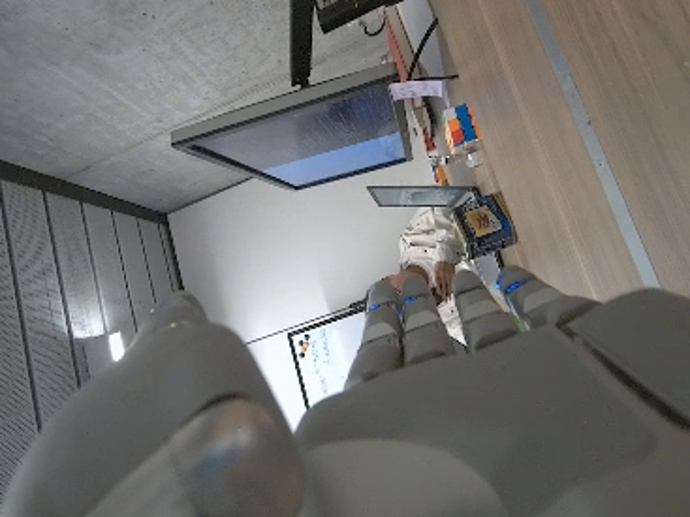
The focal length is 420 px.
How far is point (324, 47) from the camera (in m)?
1.66
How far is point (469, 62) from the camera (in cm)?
50.6
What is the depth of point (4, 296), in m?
1.48
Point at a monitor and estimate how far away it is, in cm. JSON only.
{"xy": [303, 134], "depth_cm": 73.9}
